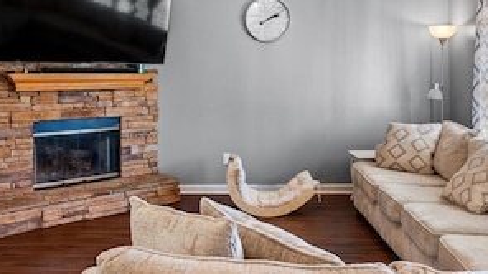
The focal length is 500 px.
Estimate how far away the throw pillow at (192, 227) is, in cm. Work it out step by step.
Edge pixels: (129, 220), (242, 247)
Real size ≈ 33.3 cm
Apparent size = √((242 - 129)² + (247 - 220)²) = 116 px
Distance from the camera = focal length × real size / apparent size = 500 × 33.3 / 116 = 143.5 cm
